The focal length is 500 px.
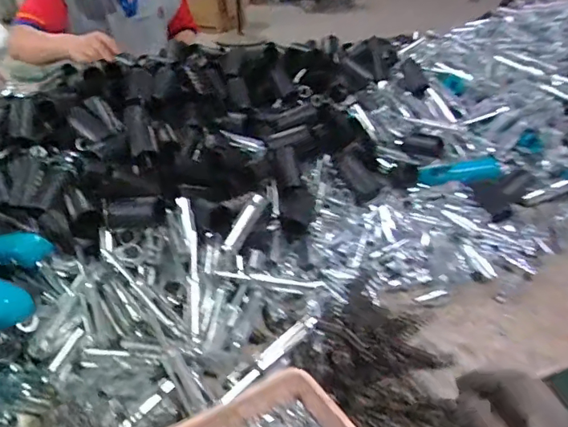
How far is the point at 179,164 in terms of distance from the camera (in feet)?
2.169

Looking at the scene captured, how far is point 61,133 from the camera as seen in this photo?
672 millimetres

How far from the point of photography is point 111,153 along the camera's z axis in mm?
638

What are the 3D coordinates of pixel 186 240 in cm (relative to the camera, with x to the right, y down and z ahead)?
(-11.3, 3.1, 57.6)

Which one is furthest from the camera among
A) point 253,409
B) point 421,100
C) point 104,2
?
point 104,2

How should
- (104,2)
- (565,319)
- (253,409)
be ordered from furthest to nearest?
1. (104,2)
2. (565,319)
3. (253,409)

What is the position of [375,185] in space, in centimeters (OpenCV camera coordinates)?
(13.0, -4.1, 71.1)

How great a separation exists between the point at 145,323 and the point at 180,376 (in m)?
0.084

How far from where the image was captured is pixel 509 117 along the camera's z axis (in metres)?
0.838

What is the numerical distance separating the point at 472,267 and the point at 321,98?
14.69 inches

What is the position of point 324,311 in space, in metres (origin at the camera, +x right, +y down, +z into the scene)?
(0.045, 0.109, 0.549)

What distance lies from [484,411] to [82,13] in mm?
1517

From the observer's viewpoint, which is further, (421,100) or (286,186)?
(421,100)

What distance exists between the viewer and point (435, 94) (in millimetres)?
906

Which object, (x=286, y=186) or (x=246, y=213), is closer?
(x=246, y=213)

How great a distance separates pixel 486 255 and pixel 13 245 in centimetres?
56.6

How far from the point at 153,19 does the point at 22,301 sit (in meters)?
1.388

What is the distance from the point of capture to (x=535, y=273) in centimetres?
62.8

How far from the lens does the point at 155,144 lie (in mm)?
635

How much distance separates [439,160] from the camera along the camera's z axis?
81.0 centimetres

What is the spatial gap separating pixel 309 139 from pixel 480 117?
1.247 feet

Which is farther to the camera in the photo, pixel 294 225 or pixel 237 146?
pixel 237 146

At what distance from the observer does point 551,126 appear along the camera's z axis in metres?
0.835
